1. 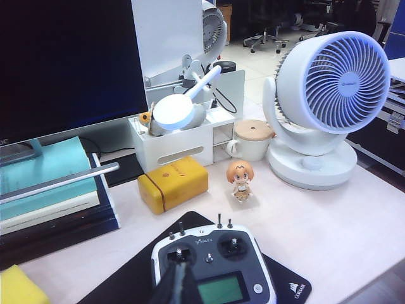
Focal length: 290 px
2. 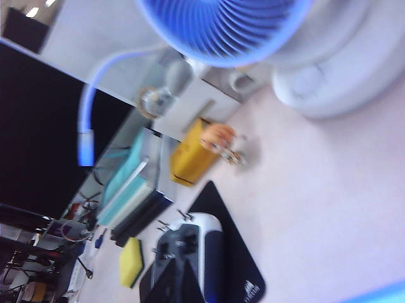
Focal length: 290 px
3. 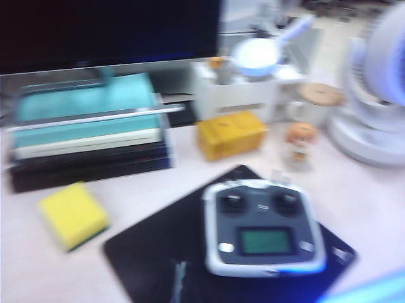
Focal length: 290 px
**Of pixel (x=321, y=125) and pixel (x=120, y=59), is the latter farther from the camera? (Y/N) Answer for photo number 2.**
Y

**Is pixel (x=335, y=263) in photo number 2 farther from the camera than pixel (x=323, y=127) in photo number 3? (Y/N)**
N

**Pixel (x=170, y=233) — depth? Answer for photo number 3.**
~47.3 cm

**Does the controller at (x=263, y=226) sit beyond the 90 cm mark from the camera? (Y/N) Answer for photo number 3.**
N

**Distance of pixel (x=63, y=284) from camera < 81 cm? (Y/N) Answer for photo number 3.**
Y

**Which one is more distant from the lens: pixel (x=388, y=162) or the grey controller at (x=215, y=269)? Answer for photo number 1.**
Pixel (x=388, y=162)

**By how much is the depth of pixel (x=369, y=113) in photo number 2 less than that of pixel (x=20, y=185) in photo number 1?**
18.7 cm

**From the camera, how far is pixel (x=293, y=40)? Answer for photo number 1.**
~474.9 cm

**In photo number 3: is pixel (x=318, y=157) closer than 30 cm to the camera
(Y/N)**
N

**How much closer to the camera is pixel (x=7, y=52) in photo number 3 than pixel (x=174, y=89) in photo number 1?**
32.2 cm

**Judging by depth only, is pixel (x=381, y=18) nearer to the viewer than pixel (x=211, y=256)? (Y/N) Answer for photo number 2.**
Y

